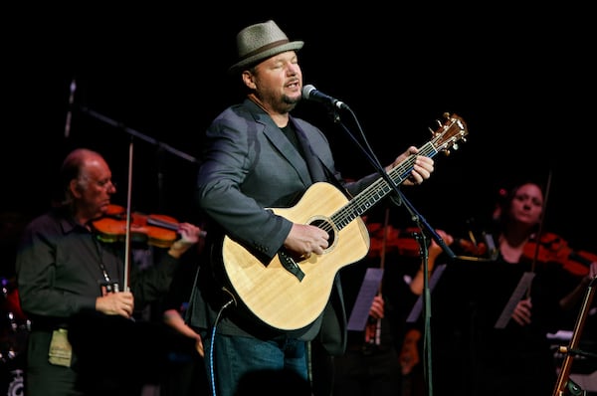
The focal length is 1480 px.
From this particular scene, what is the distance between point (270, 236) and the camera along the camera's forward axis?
239 inches

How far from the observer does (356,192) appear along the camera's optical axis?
7207mm

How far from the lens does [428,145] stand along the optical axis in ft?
23.2

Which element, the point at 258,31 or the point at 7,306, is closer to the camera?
the point at 258,31

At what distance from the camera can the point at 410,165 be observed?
690 centimetres

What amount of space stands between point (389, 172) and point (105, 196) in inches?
164

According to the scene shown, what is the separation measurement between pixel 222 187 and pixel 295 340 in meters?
0.81

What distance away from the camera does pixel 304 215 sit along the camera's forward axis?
661 centimetres

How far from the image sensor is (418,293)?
38.7 feet

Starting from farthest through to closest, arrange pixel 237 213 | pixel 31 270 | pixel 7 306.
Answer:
pixel 7 306 → pixel 31 270 → pixel 237 213

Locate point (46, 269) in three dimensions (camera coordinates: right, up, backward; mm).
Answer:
(-1651, -466, -9664)

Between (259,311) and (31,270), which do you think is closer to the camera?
(259,311)

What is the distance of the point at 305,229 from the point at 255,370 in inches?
25.2

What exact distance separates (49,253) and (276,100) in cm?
334

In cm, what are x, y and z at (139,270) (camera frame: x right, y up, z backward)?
(-115, -52, -1073)

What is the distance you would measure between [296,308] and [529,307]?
5.11 m

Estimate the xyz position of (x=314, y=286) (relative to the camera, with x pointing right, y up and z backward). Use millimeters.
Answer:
(72, -385, -6449)

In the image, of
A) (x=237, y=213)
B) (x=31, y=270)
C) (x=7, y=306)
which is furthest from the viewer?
(x=7, y=306)

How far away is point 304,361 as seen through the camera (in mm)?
6715

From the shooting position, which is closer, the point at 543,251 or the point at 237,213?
the point at 237,213

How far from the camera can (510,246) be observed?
11922mm

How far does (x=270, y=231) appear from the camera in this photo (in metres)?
6.09

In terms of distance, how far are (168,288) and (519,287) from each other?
99.6 inches
